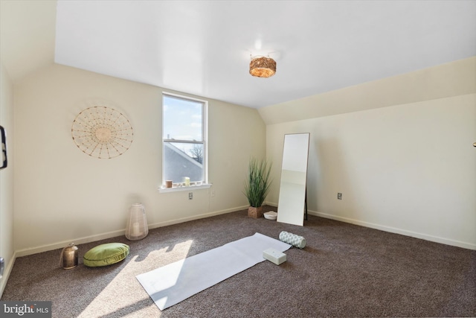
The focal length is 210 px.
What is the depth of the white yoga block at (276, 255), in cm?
235.4
